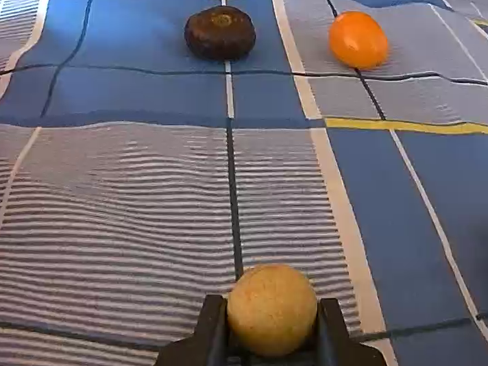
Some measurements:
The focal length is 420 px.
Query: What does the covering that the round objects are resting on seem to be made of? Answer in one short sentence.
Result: It seems to be made of woven fabric.
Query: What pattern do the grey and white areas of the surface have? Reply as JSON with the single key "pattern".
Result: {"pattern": "thin stripes"}
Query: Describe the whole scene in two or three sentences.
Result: Three roundish objects sit on a patterned cloth: a dark brown one and a bright orange one toward the back, and a yellowish-tan one in front. The tan one is between the dark fingers of a gripper at the bottom of the view.
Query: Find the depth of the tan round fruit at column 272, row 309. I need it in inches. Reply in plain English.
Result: Measured from the camera, the tan round fruit at column 272, row 309 is 4.3 inches away.
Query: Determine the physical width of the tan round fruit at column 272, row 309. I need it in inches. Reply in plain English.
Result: A grasp on the tan round fruit at column 272, row 309 requires a jaw opening of about 1.0 inches.
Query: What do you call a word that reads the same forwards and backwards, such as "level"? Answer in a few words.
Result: A palindrome
